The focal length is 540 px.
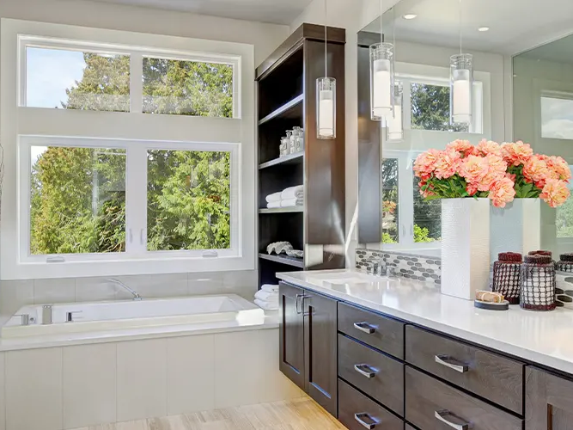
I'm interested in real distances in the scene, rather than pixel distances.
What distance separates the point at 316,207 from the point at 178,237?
1.43 m

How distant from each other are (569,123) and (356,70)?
62.8 inches

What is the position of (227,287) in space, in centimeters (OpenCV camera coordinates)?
(-46, 57, 427)

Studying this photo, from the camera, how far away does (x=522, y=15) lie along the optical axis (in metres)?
2.03

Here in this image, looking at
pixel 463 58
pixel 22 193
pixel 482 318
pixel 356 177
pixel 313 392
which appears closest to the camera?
pixel 482 318

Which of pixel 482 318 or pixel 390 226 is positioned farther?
pixel 390 226

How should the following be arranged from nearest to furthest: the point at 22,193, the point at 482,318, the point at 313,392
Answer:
1. the point at 482,318
2. the point at 313,392
3. the point at 22,193

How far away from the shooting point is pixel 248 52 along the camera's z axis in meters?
4.31

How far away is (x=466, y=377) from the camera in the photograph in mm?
1488

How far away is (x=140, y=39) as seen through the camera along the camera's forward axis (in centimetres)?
406

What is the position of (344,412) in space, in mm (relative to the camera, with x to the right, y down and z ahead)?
(243, 825, 2270)

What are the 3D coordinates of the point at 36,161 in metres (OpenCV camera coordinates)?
(-1.75, -0.38, 3.91)

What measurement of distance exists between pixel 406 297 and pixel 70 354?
6.29ft

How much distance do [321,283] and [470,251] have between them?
85 centimetres

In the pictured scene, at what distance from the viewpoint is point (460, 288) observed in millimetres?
2059

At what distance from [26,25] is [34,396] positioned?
246 centimetres

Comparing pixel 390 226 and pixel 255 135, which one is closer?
pixel 390 226

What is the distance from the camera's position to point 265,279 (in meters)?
4.30

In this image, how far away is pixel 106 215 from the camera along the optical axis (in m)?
4.06

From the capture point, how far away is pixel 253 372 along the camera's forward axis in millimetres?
3301

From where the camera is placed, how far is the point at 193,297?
13.5 feet

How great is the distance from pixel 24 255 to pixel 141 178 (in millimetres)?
954
